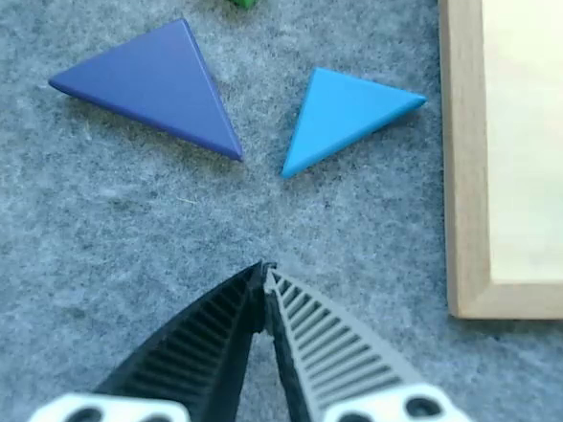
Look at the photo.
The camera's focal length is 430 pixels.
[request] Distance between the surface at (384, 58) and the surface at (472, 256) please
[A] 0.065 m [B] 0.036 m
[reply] [A]
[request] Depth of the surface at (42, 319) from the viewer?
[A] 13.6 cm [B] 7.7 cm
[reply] [A]
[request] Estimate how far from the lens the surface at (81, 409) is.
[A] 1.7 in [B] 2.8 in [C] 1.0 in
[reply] [B]
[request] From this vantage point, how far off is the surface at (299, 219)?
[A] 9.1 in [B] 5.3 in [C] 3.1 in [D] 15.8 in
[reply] [B]
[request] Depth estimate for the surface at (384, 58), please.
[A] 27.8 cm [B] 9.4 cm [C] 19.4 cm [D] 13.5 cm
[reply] [D]
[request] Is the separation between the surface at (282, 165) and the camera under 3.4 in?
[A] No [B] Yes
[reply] [A]
